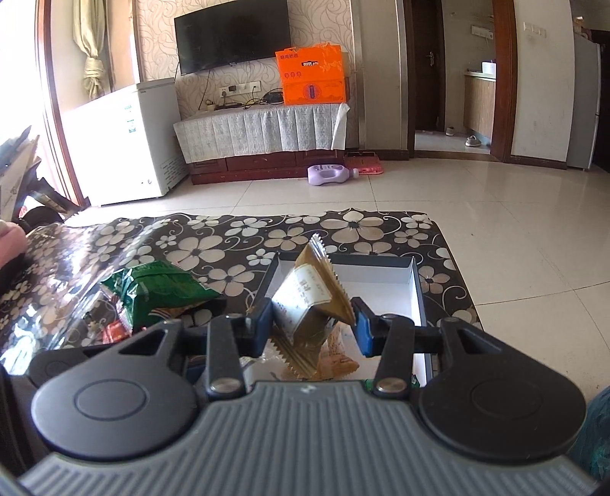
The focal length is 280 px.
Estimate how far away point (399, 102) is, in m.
1.89
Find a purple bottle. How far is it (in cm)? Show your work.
Location: (318, 174)
Endpoints: (308, 175), (358, 173)
Size in the image = sqrt((358 - 308)^2 + (175 - 173)^2) = 50 px
Real size ≈ 32.7 cm
Depth = focal length * real size / size in the image = 280 * 32.7 / 50 = 183.1 cm
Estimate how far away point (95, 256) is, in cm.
45.4
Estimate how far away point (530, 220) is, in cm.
123.8
